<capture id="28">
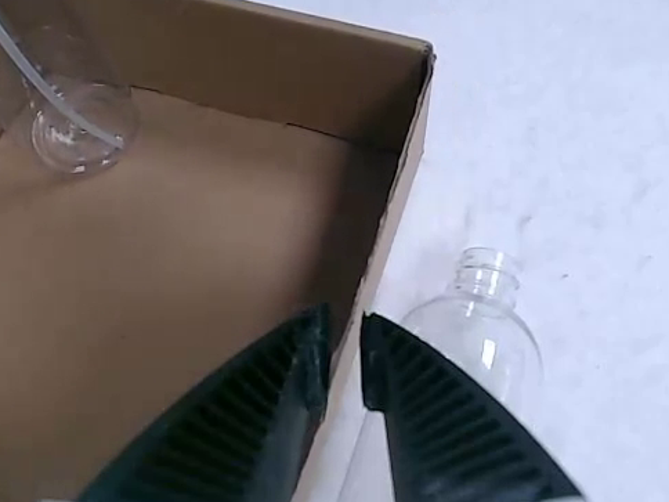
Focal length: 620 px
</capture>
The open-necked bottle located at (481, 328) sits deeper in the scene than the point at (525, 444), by 12 cm.
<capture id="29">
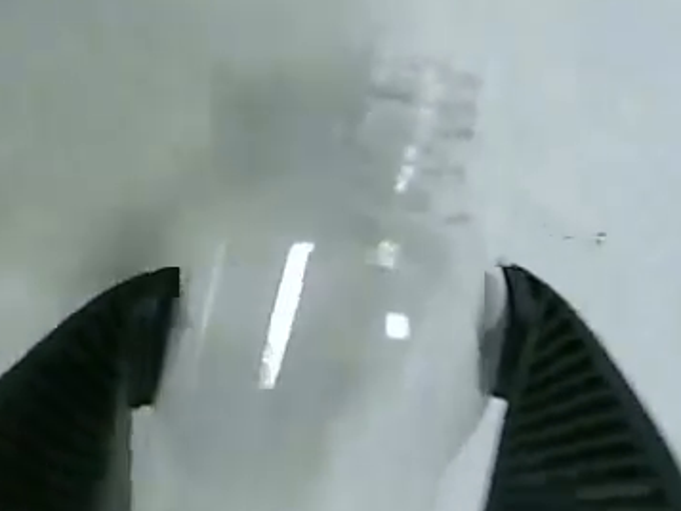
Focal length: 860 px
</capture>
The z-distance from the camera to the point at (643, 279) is 14 cm.
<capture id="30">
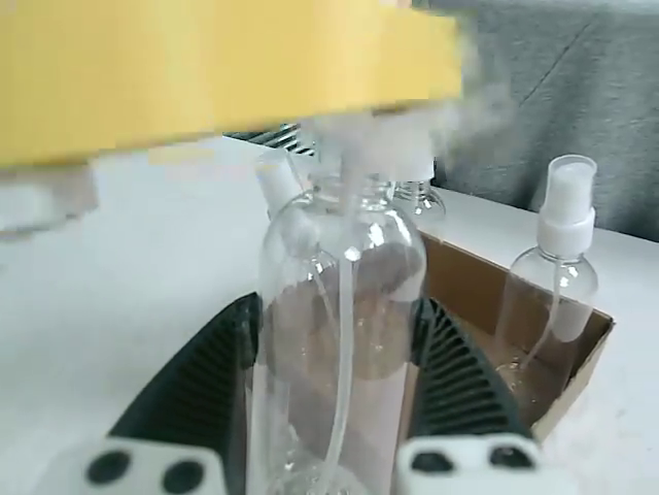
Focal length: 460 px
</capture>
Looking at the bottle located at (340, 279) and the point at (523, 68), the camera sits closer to the bottle located at (340, 279).
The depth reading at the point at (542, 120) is 42 cm.
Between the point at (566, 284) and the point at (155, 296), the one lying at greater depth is the point at (155, 296).
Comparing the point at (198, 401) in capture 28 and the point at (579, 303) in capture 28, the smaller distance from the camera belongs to the point at (198, 401) in capture 28.
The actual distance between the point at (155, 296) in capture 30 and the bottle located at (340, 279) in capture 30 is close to 29 cm.
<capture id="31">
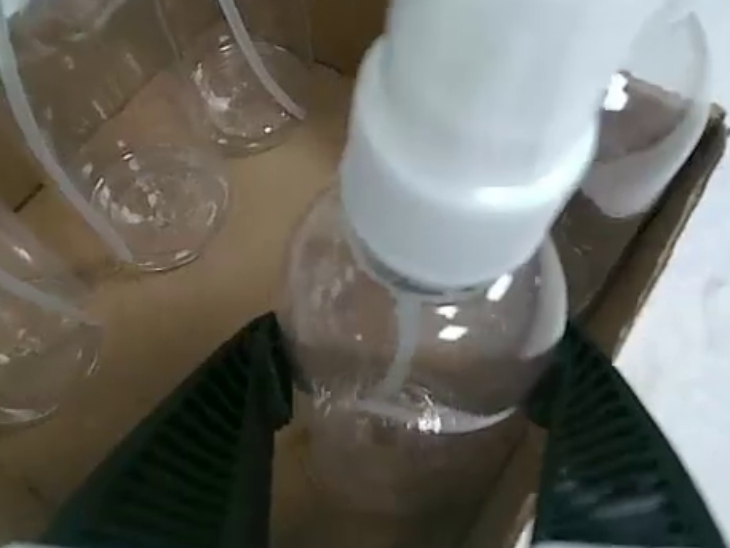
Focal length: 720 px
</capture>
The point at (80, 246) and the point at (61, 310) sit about 2 cm from each other.
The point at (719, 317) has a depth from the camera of 19 cm.
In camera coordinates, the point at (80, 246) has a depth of 21 cm.
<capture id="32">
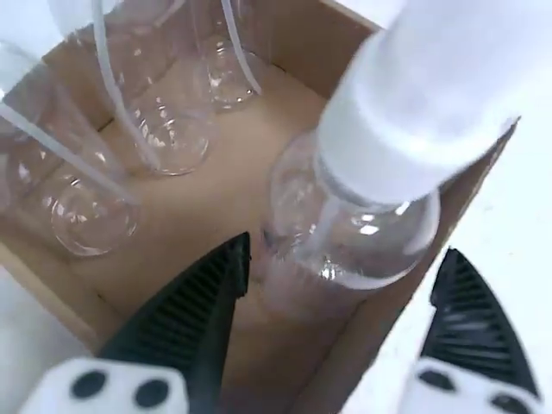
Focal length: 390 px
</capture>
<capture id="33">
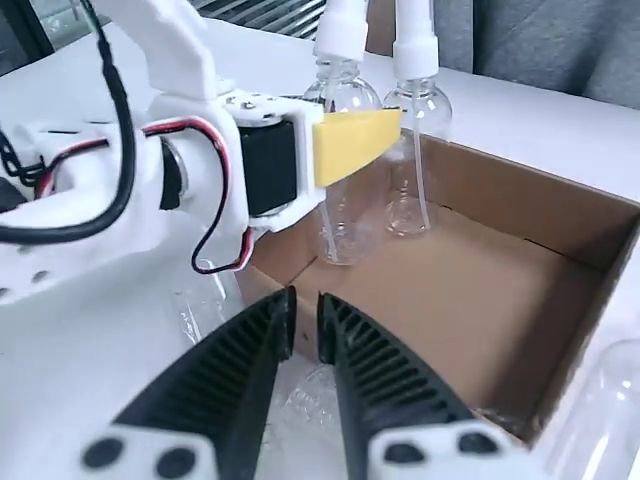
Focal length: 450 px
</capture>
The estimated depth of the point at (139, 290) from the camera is 31 cm.
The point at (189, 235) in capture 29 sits 13 cm from the camera.
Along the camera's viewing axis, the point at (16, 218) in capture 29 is 12 cm out.
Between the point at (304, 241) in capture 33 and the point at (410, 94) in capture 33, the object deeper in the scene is the point at (304, 241) in capture 33.
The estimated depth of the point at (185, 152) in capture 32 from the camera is 19 cm.
